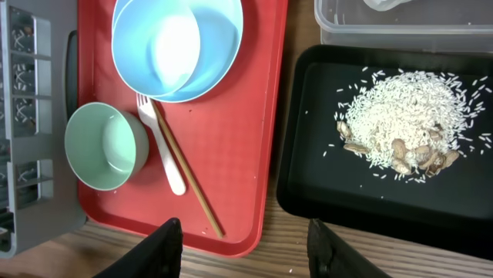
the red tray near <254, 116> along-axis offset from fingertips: 0.231 m
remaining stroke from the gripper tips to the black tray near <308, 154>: 0.199 m
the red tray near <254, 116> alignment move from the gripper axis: right: 0.012 m / down: 0.036 m
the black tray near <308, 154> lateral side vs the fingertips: right
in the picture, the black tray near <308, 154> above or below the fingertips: above
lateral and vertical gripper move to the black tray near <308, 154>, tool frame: right: 0.077 m / down: 0.074 m
